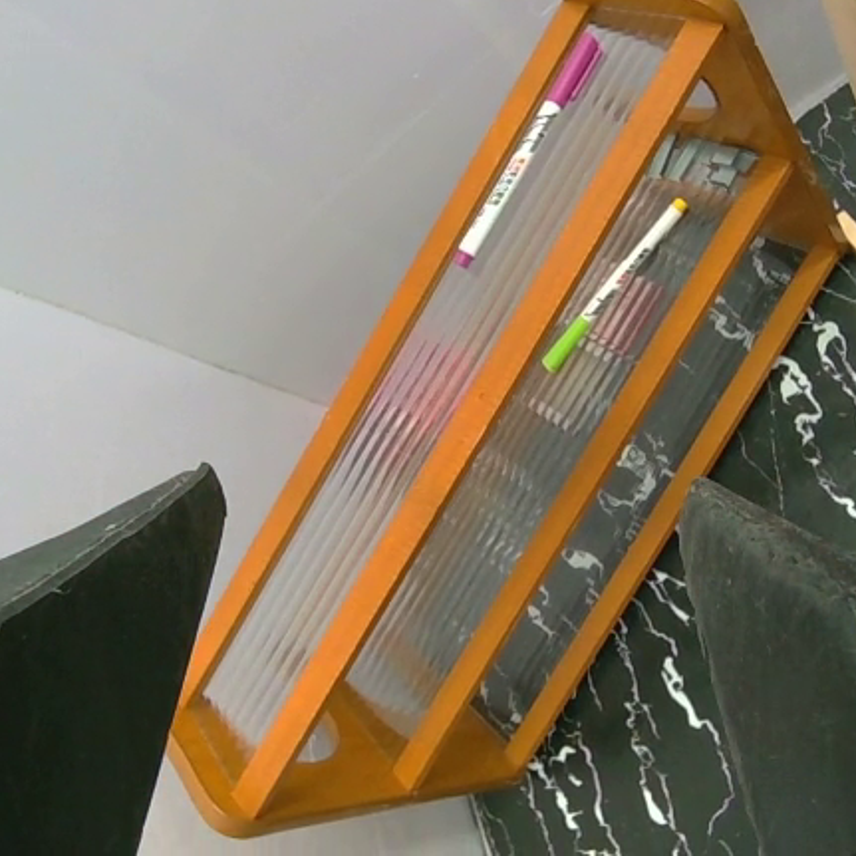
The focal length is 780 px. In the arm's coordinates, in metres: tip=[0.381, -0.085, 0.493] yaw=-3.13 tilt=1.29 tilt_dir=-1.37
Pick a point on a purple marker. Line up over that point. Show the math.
Purple marker: at (580, 60)
Going straight down, the gripper lands at: (854, 624)
Error right in the image ≈ -0.045 m
Error up in the image ≈ 0.275 m
Image right, in the arm's axes = (cos(yaw), sin(yaw)) = (cos(-3.13), sin(-3.13)) = (-1.000, -0.012)
Image up, in the arm's axes = (-sin(yaw), cos(yaw)) = (0.012, -1.000)
Move = error right * image right + error up * image up = -0.045 * (-1.000, -0.012) + 0.275 * (0.012, -1.000) = (0.048, -0.274) m
Goal = tip + move = (0.381, -0.085) + (0.048, -0.274) = (0.429, -0.359) m
Distance to move = sqrt(0.048^2 + (-0.274)^2) = 0.278 m
Lined up to begin with (within 0.02 m)? 0.278 >= 0.02, so no
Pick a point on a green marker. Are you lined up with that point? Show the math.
Green marker: at (630, 265)
Going straight down, the gripper lands at: (854, 624)
Error right in the image ≈ -0.075 m
Error up in the image ≈ 0.222 m
Image right, in the arm's axes = (cos(yaw), sin(yaw)) = (cos(-3.13), sin(-3.13)) = (-1.000, -0.012)
Image up, in the arm's axes = (-sin(yaw), cos(yaw)) = (0.012, -1.000)
Move = error right * image right + error up * image up = -0.075 * (-1.000, -0.012) + 0.222 * (0.012, -1.000) = (0.078, -0.221) m
Goal = tip + move = (0.381, -0.085) + (0.078, -0.221) = (0.459, -0.306) m
Distance to move = sqrt(0.078^2 + (-0.221)^2) = 0.234 m
Lined up (within 0.02 m)? 0.234 >= 0.02, so no
